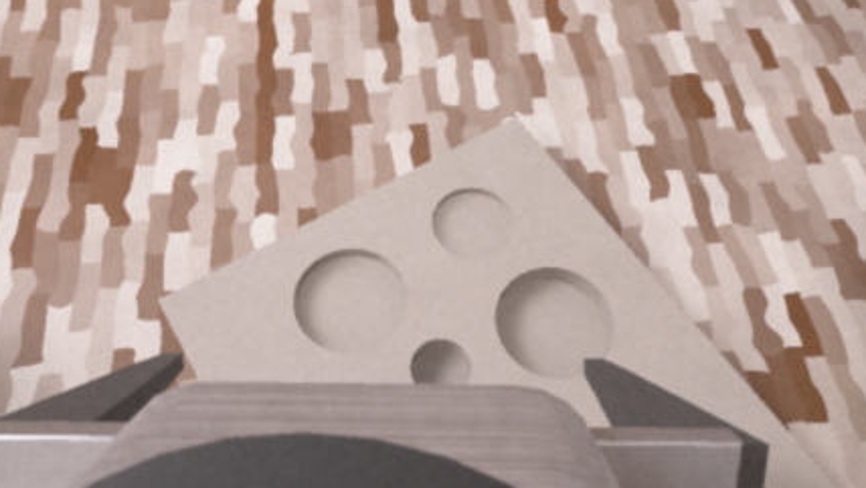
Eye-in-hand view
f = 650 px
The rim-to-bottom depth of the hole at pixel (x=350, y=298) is 0.006 meters.
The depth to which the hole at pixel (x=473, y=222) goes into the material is 0.004 meters.
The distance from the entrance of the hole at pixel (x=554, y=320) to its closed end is 0.011 meters.
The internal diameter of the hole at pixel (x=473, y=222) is 0.032 meters.
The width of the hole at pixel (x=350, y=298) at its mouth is 0.040 meters.
